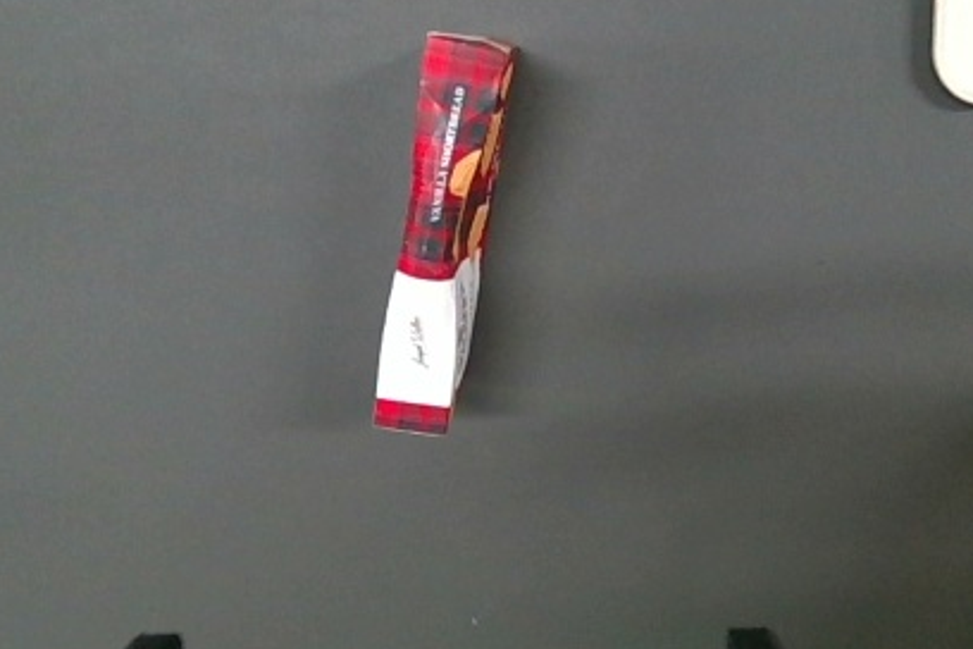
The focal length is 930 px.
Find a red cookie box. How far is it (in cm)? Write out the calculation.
Pixel: (444, 232)
Opposite edges: (414, 433), (472, 36)
Apparent size = √((472 - 414)² + (433 - 36)²) = 401 px
Real size ≈ 22.1 cm
Depth = focal length × real size / apparent size = 930 × 22.1 / 401 = 51.3 cm
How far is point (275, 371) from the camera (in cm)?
60.4
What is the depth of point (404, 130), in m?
0.558
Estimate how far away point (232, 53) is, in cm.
54.6
